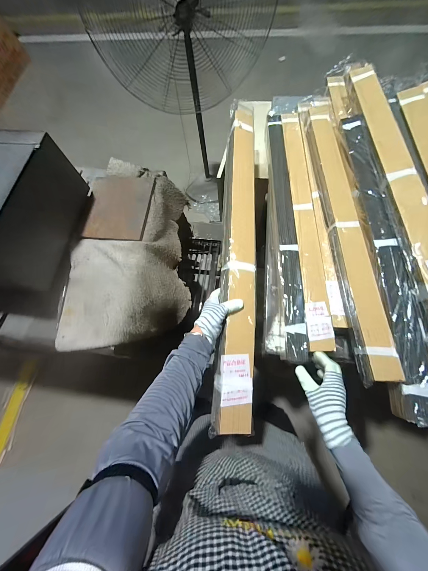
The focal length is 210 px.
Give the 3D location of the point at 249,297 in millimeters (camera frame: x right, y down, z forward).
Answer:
(89, 30, 543)

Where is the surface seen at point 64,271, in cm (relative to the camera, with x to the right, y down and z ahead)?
(-38.6, -3.5, 55.6)

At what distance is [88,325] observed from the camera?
49.4 cm

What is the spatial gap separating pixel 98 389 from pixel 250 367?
1.75 meters

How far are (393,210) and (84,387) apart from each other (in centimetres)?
209.4

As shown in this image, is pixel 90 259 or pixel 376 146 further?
pixel 376 146

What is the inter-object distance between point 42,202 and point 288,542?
684mm

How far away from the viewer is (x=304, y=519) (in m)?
0.27

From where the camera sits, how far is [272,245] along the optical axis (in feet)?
2.59

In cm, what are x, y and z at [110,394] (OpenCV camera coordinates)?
(-87.1, 91.6, 180.6)

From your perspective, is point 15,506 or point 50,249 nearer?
point 50,249

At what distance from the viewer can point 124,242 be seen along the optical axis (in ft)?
1.86

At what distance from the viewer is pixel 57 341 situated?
48.1 cm

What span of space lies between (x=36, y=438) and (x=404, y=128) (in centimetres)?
244.6

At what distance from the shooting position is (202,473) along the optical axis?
0.42 metres

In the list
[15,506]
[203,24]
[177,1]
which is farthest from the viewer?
[15,506]

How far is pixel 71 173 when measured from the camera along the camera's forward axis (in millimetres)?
535

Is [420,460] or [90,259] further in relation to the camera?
[420,460]

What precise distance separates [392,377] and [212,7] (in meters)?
1.51

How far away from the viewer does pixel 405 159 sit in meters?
0.64

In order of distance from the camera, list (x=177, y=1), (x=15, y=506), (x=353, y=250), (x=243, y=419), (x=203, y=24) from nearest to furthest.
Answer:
(x=243, y=419), (x=353, y=250), (x=177, y=1), (x=203, y=24), (x=15, y=506)

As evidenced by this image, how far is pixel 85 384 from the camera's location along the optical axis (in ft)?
5.45

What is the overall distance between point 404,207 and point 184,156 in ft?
4.85
